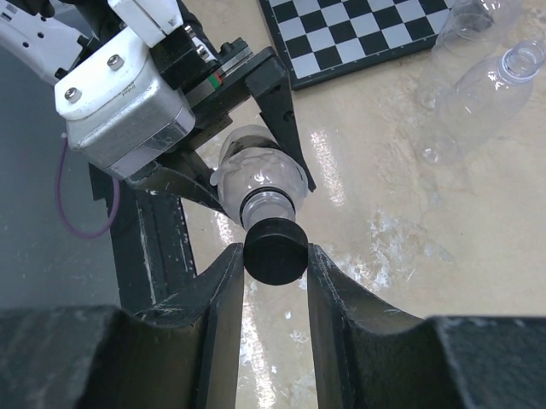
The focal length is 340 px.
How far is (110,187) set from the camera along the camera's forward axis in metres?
0.503

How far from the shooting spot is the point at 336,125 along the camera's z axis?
49.6 centimetres

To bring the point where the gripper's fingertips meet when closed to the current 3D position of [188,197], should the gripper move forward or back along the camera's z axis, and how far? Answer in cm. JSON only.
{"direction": "forward", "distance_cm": 7.5}

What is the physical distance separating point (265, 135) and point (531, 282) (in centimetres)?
40.1

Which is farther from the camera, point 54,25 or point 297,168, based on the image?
point 54,25

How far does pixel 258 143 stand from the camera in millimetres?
226

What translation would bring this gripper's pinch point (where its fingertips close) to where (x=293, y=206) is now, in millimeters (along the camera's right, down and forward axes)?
(9, -20, 35)

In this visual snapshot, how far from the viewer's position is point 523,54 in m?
0.274

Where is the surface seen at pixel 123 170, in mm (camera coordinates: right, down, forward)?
(-62, -15, 132)

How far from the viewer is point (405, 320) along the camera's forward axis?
0.222 feet

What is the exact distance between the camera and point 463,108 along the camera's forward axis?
336 millimetres

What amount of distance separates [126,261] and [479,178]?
0.506 m

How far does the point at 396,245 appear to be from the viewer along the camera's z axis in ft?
1.468

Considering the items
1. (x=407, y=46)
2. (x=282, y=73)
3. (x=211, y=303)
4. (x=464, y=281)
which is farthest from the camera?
(x=407, y=46)

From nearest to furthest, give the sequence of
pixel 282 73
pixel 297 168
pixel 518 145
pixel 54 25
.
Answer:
1. pixel 282 73
2. pixel 297 168
3. pixel 54 25
4. pixel 518 145

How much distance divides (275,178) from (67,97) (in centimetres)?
10.8

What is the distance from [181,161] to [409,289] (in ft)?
1.132

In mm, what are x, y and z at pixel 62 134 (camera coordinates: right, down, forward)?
(-344, -120, 527)

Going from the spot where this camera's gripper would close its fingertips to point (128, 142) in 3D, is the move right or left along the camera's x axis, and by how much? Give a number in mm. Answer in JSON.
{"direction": "left", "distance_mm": 54}

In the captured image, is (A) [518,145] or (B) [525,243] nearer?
(B) [525,243]

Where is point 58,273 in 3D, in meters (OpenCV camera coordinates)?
(-0.320, 0.093, 0.479)

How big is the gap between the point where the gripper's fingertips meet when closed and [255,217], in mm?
30

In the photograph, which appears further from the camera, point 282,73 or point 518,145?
point 518,145

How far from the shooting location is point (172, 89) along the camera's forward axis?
0.405 feet

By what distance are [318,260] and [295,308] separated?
34.3 centimetres

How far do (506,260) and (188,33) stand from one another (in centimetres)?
46.4

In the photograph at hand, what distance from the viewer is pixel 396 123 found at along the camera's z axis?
0.487 m
